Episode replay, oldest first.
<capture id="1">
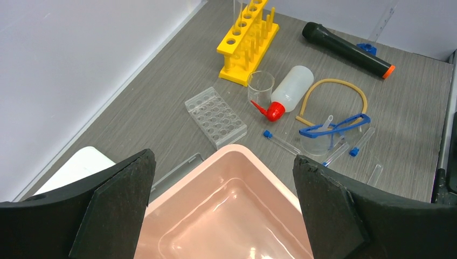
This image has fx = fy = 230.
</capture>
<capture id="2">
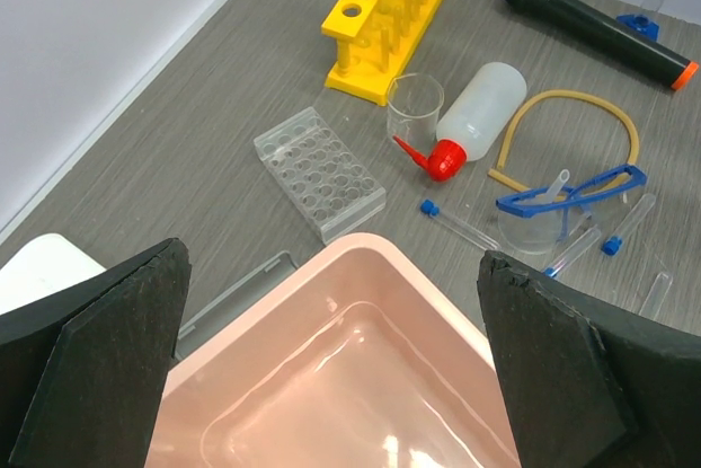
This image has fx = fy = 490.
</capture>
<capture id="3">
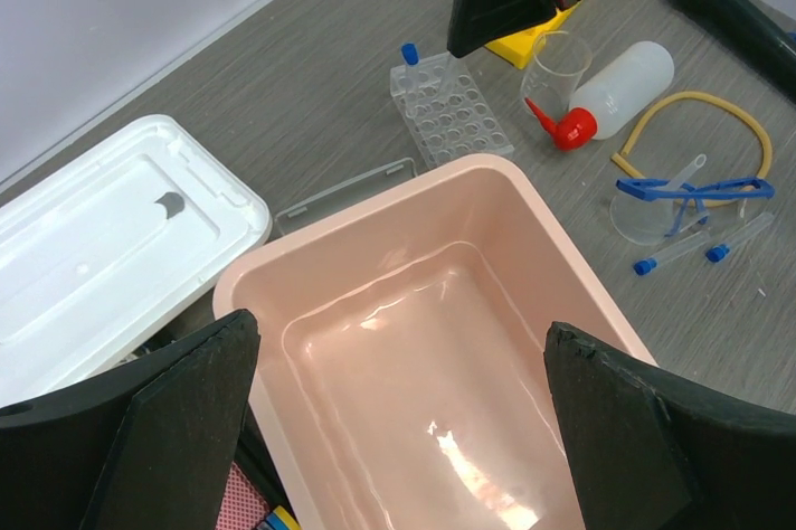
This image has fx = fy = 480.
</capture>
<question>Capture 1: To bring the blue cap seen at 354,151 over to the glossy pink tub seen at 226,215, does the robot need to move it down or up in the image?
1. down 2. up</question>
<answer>1.</answer>
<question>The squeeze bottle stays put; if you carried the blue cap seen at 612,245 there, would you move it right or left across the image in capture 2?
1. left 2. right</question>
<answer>1.</answer>
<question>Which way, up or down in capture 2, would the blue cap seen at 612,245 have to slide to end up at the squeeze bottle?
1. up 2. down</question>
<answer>1.</answer>
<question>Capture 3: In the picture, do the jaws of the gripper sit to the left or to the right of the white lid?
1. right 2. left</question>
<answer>1.</answer>
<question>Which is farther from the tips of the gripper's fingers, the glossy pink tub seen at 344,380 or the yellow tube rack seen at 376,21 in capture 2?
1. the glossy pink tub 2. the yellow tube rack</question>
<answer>2.</answer>
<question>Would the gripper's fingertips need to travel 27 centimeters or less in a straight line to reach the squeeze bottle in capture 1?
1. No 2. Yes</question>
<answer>1.</answer>
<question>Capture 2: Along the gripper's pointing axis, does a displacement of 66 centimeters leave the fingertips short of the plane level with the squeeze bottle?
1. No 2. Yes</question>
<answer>1.</answer>
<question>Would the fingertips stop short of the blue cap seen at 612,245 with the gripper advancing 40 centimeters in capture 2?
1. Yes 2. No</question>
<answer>2.</answer>
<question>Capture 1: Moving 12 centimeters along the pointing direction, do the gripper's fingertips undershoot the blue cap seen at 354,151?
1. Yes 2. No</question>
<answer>1.</answer>
